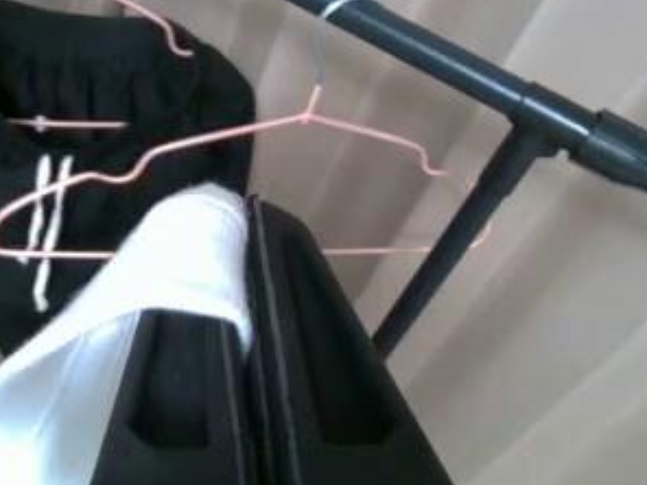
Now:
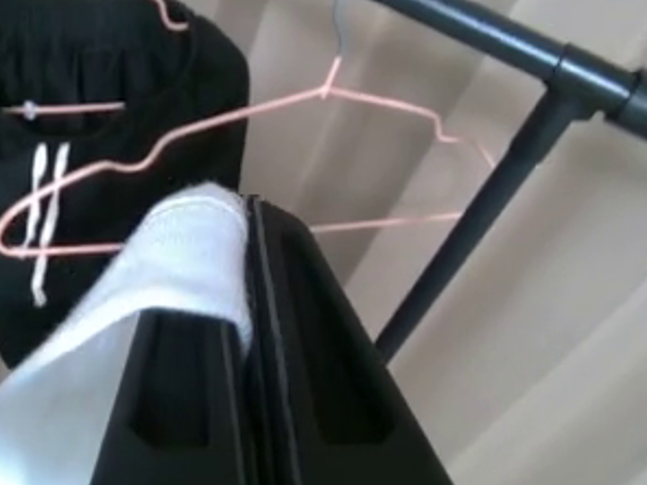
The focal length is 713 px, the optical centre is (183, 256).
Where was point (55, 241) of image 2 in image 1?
[58, 247]
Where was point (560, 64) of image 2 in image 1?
[523, 101]
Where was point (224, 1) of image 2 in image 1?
[239, 32]
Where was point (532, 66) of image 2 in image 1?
[496, 102]
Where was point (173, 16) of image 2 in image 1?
[180, 43]
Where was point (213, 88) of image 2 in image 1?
[215, 112]
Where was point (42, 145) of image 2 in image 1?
[46, 156]
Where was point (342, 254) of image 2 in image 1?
[343, 283]
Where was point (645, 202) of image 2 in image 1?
[642, 247]
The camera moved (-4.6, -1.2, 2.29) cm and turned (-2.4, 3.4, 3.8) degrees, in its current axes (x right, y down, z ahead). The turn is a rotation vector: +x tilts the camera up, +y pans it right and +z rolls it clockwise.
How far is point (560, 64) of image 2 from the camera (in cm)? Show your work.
Match in image 1: (523, 101)
Lens distortion: small
Without the rotation = (523, 101) rotated by (2.4, -3.4, -3.8) degrees = (464, 53)
Disparity in x = 464 - 560 = -96 px
Pixels from centre = 464 - 183 = 281 px
Depth = (focal length × move right - pixels from centre × move ahead) / disparity = (713 × (-4.6) - 281 × 2.29) / (-96) = (-3279.8 - 643.49) / (-96) = -3923.29 / (-96) = 40.9 cm
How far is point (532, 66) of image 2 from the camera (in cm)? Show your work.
Match in image 1: (496, 102)
Lens distortion: small
Without the rotation = (496, 102) rotated by (2.4, -3.4, -3.8) degrees = (438, 56)
Disparity in x = 438 - 532 = -94 px
Pixels from centre = 438 - 183 = 255 px
Depth = (focal length × move right - pixels from centre × move ahead) / disparity = (713 × (-4.6) - 255 × 2.29) / (-94) = (-3279.8 - 583.95) / (-94) = -3863.75 / (-94) = 41.1 cm
